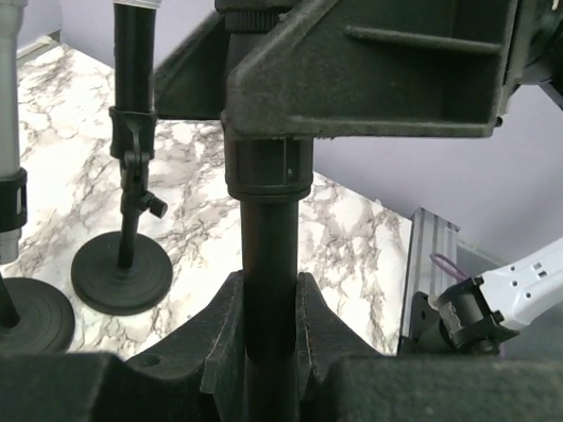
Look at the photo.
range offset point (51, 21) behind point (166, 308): 27 centimeters
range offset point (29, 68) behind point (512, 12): 58 centimeters
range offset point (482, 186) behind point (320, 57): 64 centimeters
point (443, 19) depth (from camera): 11 centimeters
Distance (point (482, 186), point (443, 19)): 70 centimeters
